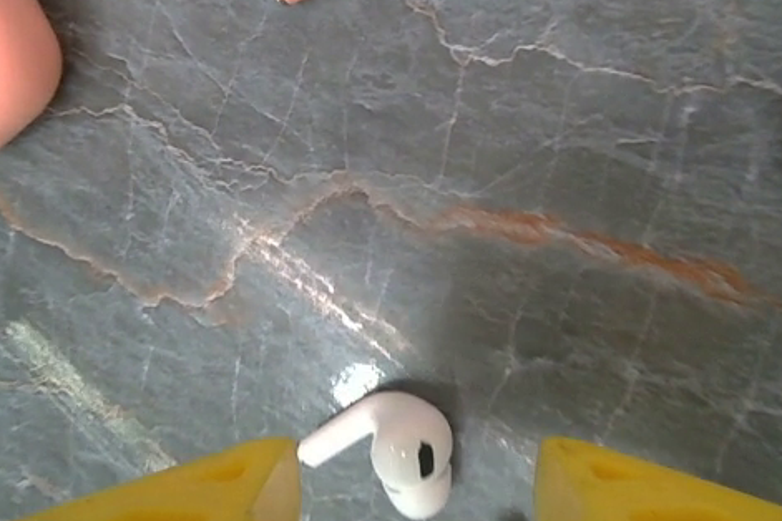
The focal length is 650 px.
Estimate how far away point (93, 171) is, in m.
0.145
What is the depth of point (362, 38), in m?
0.122
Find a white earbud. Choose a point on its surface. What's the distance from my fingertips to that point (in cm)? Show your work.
Where the fingertips would meet: pixel (417, 465), depth ≈ 9.3 cm
White earbud: pixel (414, 435), depth ≈ 11.2 cm
Forward = object depth − fingertip depth = 11.2 − 9.3 = 1.9 cm
Right of the fingertips ≈ -0.1 cm
Down from the fingertips ≈ 0.2 cm
Total distance = √(forward² + right² + down²) = √(1.9² + (-0.1)² + 0.2²) = 1.9 cm
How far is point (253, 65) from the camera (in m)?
0.129
